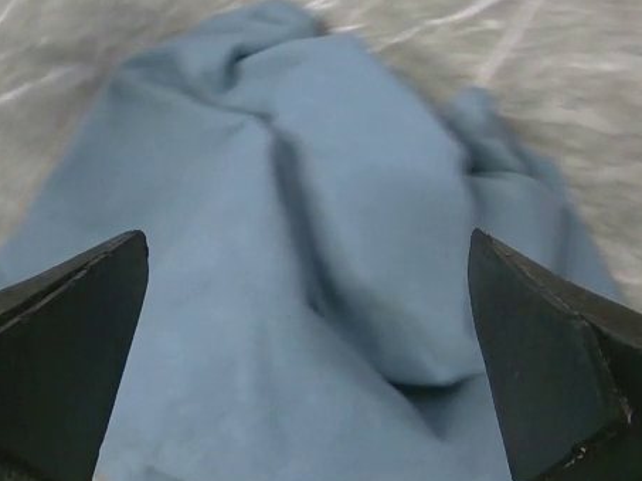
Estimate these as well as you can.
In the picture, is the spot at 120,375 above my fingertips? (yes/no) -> No.
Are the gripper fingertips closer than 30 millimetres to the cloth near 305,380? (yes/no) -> No.
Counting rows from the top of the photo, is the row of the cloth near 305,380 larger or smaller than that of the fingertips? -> Larger.
